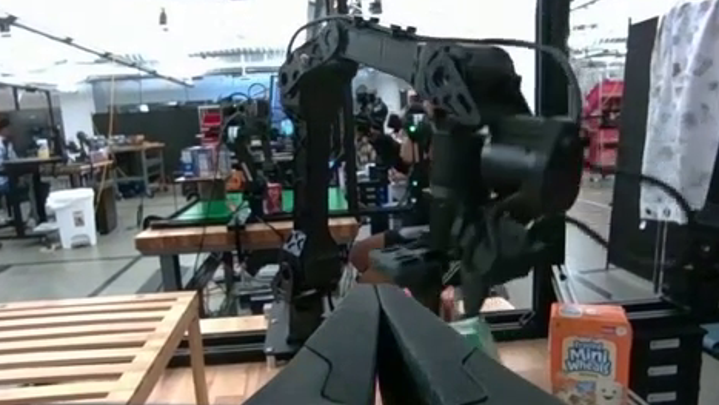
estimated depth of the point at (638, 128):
376.3 cm.
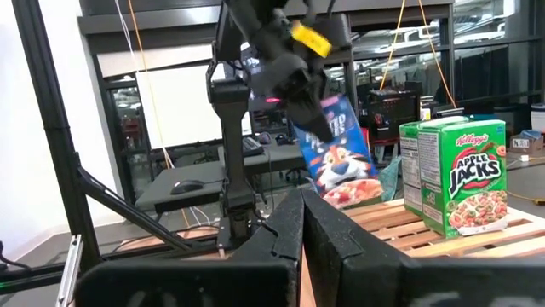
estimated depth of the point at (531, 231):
30.3 cm.
